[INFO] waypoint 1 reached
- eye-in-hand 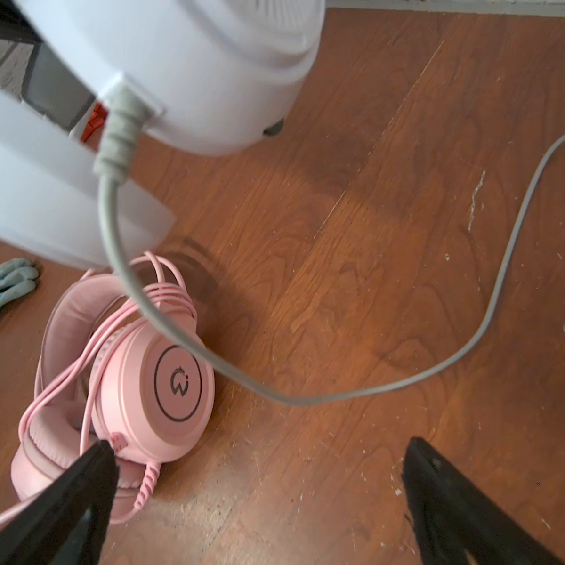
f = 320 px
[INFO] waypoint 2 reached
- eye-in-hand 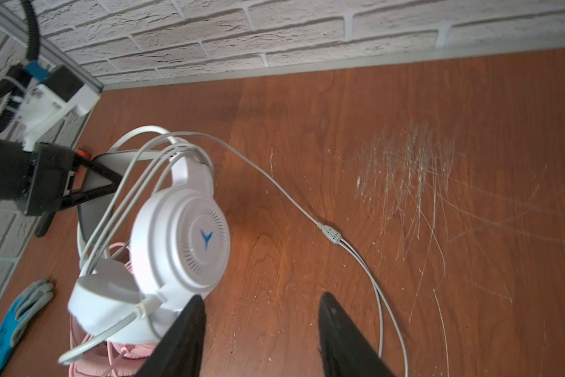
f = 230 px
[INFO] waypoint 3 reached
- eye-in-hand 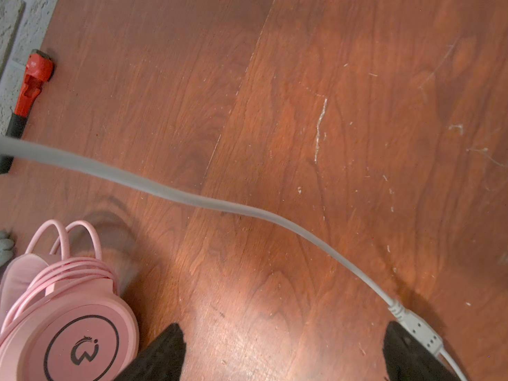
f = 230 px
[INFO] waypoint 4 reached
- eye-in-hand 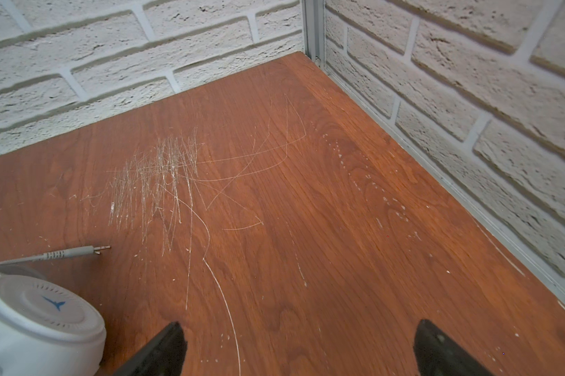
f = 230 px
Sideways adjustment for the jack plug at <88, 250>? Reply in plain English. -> From here, 20.8 cm to the left.
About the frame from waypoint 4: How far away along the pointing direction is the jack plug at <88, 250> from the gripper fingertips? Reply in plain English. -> The jack plug at <88, 250>: 12.8 cm.
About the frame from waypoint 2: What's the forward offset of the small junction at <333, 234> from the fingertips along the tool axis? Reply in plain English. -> Roughly 19.3 cm ahead of the tips.
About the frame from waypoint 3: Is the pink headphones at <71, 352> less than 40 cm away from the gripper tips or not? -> yep
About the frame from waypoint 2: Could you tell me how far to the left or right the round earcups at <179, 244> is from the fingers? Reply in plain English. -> Something like 5.9 cm to the left.
